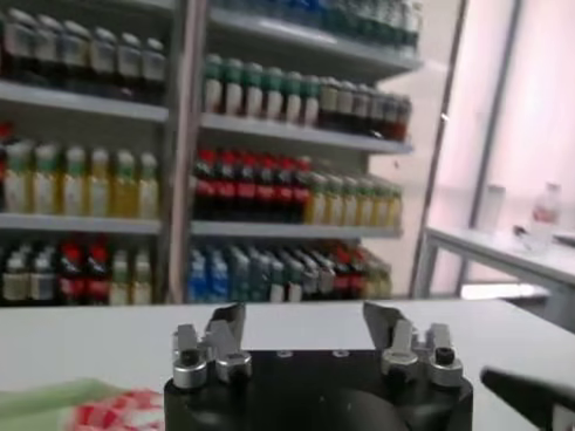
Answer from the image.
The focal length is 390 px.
[request] Tell me if the point at x=398, y=127 is nearer to the camera than 0.7m.
[reply] No.
[request] The point at x=395, y=104 and the point at x=8, y=411: which is further from the camera?
[reply] The point at x=395, y=104.
[request] How far from the point at x=488, y=211 is the point at x=524, y=38?
[reply] 1.68m.
[request] distance from camera to the point at x=323, y=239?
[reply] 1.76m.
[request] Need depth of the point at x=155, y=142 from the camera.
[reply] 1.53m.
[request] Estimate depth: the point at x=524, y=38.
[reply] 2.51m.
